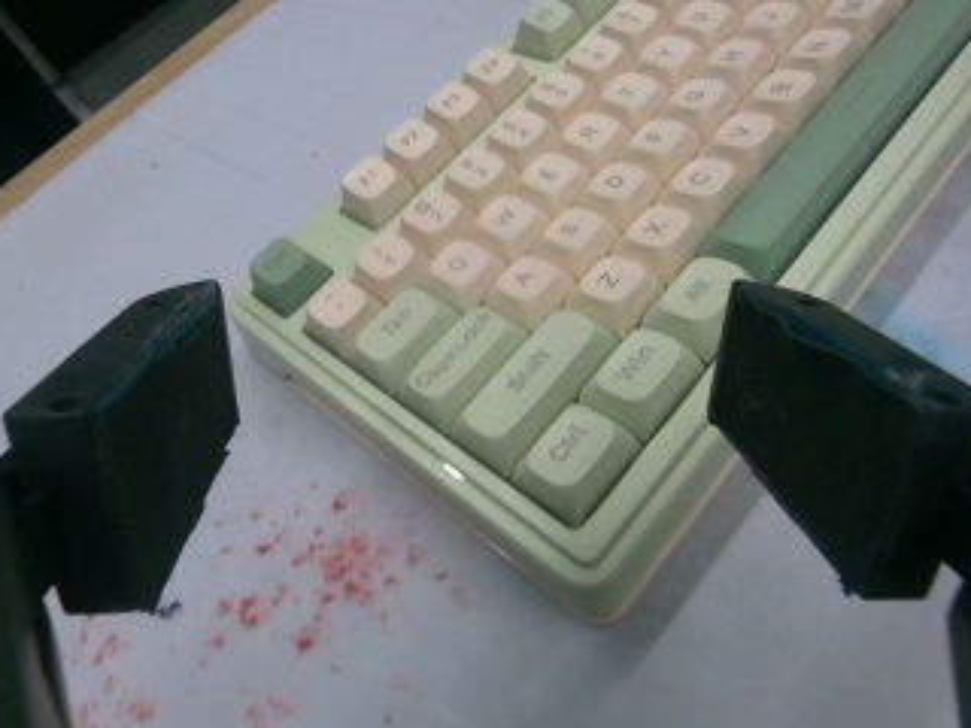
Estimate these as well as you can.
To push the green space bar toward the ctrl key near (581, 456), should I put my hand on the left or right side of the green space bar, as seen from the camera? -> Right
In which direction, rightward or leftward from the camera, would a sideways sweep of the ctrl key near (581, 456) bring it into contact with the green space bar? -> Rightward
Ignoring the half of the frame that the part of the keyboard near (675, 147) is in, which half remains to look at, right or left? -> Left
